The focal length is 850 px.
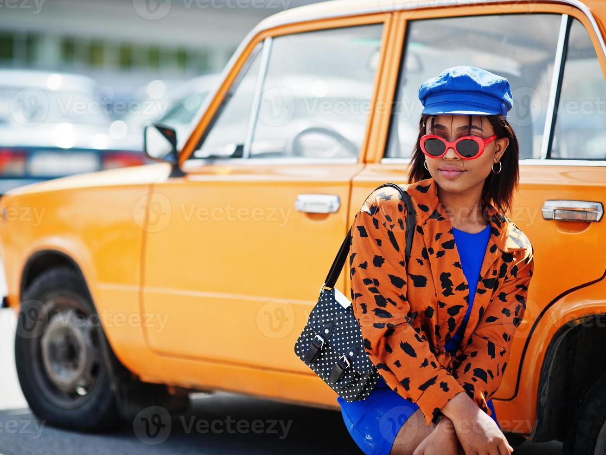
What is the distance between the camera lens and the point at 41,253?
15.0 ft

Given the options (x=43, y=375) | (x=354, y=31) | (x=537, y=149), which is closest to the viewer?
(x=537, y=149)

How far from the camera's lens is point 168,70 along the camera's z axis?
3225cm

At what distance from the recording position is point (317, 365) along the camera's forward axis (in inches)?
100

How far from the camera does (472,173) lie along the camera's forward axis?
2.50 metres

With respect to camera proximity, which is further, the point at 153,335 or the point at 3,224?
the point at 3,224

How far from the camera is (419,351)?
7.61 feet

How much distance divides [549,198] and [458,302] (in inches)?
26.3

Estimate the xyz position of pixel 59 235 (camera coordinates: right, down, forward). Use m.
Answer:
(-1.26, 0.04, 4.43)

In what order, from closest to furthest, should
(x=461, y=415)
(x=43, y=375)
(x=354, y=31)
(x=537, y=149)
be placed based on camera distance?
(x=461, y=415) < (x=537, y=149) < (x=354, y=31) < (x=43, y=375)

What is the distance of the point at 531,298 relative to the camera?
115 inches

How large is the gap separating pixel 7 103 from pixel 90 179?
6917 millimetres

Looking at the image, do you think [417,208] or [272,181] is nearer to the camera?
[417,208]

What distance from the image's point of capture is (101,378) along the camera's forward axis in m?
4.39

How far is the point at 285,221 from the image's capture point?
3.53 metres

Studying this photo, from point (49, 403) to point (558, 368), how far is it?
2.78 meters

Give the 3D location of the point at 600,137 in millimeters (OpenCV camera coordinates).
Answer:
(1083, -327, 3097)

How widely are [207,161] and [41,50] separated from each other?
2776 centimetres

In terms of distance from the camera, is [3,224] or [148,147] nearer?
[148,147]

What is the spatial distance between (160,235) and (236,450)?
113cm

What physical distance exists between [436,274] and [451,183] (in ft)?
0.92

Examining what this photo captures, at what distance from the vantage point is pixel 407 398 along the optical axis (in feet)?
7.66

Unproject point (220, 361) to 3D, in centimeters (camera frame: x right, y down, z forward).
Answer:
(-37, 60, 380)
